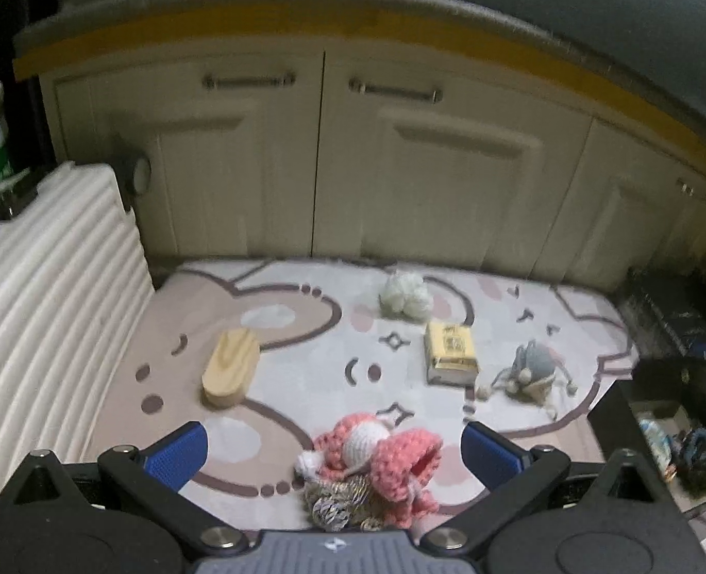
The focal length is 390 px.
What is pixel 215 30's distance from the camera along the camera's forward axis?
0.320m

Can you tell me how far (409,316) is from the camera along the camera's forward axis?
47.4 cm

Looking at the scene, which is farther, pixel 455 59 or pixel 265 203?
pixel 265 203

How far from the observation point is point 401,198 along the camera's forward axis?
493 mm

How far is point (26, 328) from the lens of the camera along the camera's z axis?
0.731ft

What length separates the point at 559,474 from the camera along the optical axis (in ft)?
0.248

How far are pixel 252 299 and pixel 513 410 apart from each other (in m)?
0.336

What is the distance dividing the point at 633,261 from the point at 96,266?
78.3 cm

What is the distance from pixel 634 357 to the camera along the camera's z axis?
1.573 ft

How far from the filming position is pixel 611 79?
33.1cm

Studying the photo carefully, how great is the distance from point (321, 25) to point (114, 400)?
0.443 meters

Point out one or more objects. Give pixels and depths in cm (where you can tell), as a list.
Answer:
- cartoon-printed floor mat (283, 351): 41.1 cm
- grey counter (386, 5)

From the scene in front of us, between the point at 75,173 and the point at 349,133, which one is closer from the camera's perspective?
the point at 75,173

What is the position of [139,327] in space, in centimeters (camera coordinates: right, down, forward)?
(-26.2, 4.4, 42.2)

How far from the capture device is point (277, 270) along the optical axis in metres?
0.512

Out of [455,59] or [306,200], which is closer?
[455,59]

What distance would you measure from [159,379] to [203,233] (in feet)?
0.753

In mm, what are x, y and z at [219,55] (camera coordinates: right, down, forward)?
(-142, -263, 356)
